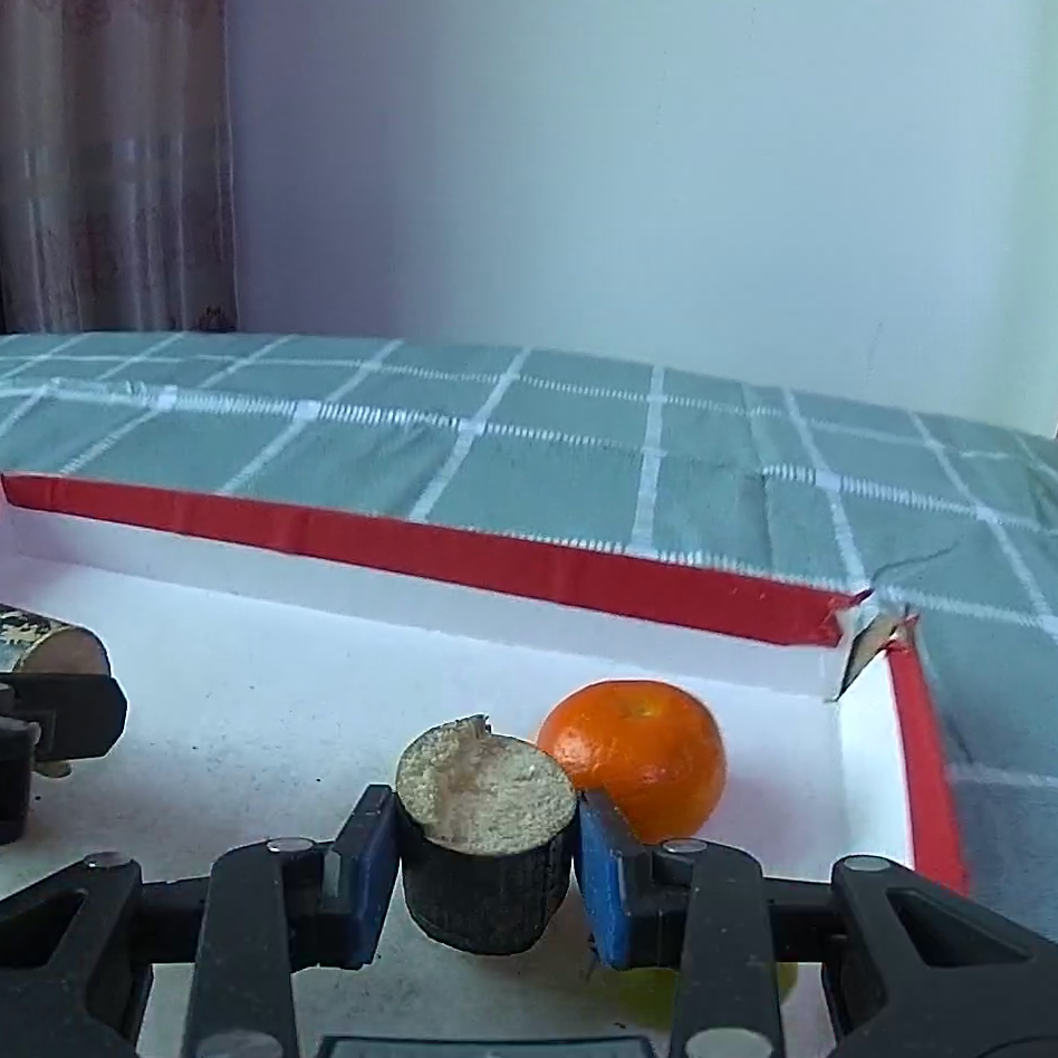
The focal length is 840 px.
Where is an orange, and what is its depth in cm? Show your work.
Position in the image: (635, 759)
Edge pixels: (575, 691), (716, 808)
Span in the image = sqrt((716 - 575)^2 + (808 - 691)^2) = 183 px
True span ≈ 4.1 cm
Depth = focal length * true span / span in the image = 840 * 4.1 / 183 = 18.8 cm
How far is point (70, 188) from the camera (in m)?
0.90
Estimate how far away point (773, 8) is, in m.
0.74
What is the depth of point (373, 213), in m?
1.10
